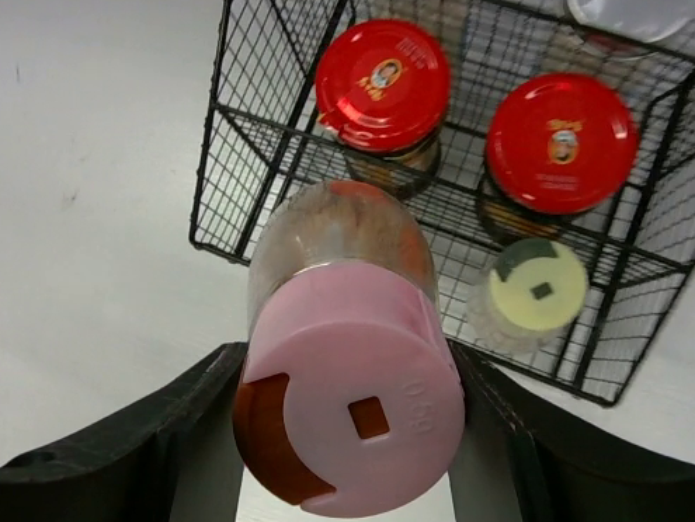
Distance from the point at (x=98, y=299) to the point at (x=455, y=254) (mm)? about 295 millimetres
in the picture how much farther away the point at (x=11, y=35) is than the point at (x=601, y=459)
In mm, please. about 442 millimetres
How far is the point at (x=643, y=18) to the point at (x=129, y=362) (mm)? about 414 millimetres
